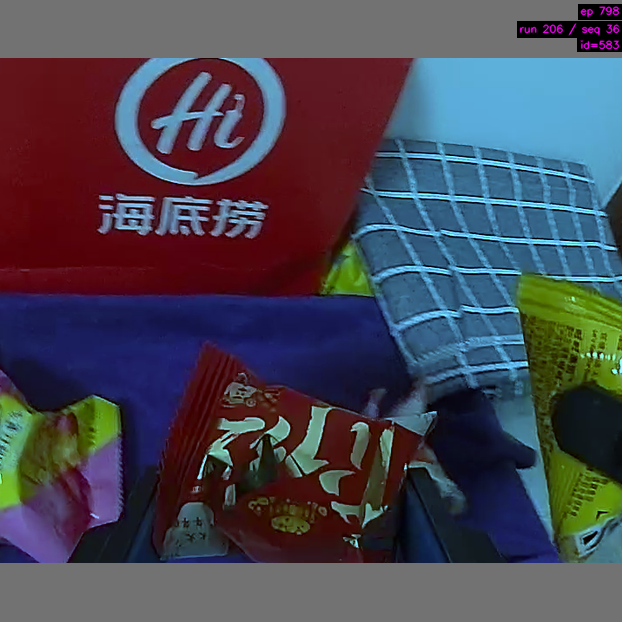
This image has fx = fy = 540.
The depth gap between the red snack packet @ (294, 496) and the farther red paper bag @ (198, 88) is 140 millimeters.
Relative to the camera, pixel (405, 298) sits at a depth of 360 millimeters.
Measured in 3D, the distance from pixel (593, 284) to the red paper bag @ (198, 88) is 442 millimeters.
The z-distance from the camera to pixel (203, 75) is 236 millimeters.
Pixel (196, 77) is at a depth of 236 millimeters.
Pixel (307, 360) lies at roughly 361 millimeters from the camera.
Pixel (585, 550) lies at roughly 127 millimeters from the camera.
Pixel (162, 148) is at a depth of 260 millimeters.
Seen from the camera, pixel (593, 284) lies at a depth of 502 millimeters.
